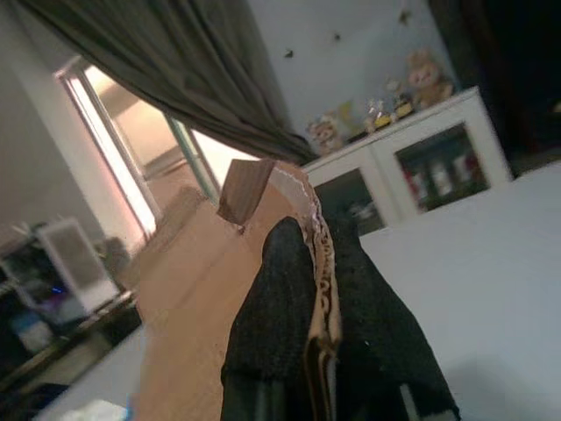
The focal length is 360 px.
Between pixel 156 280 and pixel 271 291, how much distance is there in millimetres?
179

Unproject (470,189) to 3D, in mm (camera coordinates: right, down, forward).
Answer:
(605, -66, 1138)

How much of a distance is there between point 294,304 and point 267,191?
0.093 metres

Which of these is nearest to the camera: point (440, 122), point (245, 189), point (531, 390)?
point (245, 189)

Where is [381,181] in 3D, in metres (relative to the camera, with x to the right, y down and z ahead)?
(0.335, -0.093, 1.197)

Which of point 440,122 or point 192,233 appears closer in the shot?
point 192,233

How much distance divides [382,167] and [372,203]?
13.3 cm

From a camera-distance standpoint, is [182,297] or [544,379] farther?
[544,379]

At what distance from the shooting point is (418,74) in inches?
51.42

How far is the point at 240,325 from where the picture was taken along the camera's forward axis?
0.066 meters

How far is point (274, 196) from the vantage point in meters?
0.146

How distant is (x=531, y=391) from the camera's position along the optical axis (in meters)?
0.267

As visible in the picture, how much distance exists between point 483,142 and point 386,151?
0.932ft

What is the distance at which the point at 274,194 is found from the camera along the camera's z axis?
145mm

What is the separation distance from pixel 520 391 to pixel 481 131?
964 millimetres

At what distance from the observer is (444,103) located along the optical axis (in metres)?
1.081

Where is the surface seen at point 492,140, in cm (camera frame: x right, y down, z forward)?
(62.8, -20.6, 105.7)

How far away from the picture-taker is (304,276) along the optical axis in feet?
0.225

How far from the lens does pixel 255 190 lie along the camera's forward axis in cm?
16.7

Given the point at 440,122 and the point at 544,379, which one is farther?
the point at 440,122

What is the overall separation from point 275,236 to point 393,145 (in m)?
1.148

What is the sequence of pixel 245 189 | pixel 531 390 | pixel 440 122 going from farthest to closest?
pixel 440 122 → pixel 531 390 → pixel 245 189

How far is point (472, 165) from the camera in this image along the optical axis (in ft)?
3.659
